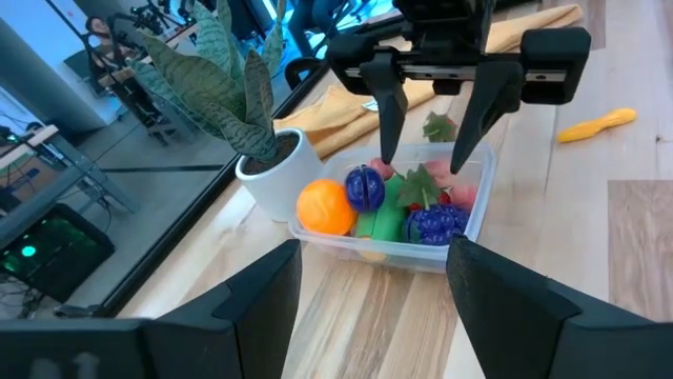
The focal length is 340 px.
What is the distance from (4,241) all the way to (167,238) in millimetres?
2557

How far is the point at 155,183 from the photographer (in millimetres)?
3159

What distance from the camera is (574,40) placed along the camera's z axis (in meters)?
0.210

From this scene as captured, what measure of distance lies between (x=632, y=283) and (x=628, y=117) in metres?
0.170

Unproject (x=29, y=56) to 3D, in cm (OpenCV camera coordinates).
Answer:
(-388.1, -171.3, 422.6)

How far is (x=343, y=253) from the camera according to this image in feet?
1.051

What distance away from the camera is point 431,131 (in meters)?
0.390

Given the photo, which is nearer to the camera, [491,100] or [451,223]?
[491,100]

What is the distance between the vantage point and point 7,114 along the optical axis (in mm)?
4255

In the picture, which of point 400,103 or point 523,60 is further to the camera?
point 400,103

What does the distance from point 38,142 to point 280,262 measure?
308.3cm

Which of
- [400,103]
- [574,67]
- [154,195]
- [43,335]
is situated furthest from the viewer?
[154,195]

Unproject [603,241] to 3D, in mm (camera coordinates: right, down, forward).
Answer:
(191, 35, 245)

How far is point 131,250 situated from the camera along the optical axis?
7.971 ft

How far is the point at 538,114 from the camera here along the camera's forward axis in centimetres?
36.9

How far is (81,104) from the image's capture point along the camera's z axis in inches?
182.59

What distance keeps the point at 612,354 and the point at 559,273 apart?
0.757ft

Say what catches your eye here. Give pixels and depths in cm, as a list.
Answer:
- orange toy fruit (325, 206): 29.6 cm
